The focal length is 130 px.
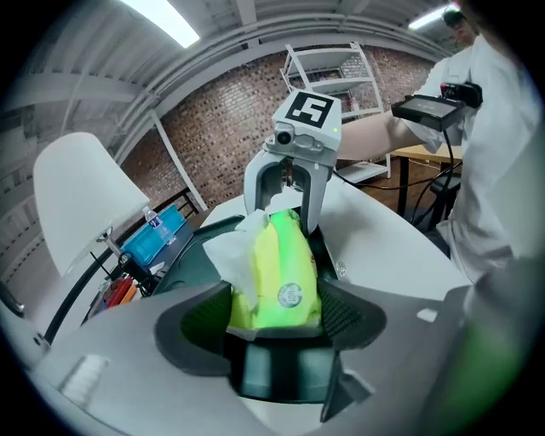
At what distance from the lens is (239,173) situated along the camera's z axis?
88.42 inches

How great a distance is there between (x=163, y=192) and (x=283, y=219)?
10.847ft

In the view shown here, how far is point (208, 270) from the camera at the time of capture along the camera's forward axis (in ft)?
0.505

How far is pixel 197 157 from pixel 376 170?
307.1 centimetres

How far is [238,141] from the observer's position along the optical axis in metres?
1.971

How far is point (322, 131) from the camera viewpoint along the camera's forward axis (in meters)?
0.132

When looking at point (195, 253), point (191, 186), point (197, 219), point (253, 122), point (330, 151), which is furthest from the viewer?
point (191, 186)

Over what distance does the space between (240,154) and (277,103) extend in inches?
41.97

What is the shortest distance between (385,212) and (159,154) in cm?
327.7

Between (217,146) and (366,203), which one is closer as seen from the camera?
(366,203)

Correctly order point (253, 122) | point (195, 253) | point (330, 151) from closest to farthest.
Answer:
1. point (330, 151)
2. point (195, 253)
3. point (253, 122)

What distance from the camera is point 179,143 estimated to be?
1.866 metres

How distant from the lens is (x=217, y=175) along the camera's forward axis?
223.4 cm

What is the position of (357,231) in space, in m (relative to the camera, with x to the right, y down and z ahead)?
(0.145, 0.025, 0.198)

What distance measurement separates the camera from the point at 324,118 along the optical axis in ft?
0.423

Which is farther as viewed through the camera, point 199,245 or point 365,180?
point 365,180

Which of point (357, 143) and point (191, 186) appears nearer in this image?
point (357, 143)

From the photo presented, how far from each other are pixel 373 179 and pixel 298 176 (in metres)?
2.416

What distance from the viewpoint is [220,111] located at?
1.684 m

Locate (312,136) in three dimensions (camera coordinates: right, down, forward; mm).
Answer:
(51, -103, 145)

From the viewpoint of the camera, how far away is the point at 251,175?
168mm

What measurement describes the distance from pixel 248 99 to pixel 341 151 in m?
2.322

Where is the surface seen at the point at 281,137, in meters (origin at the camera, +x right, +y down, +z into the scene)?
(0.010, -0.101, 0.148)
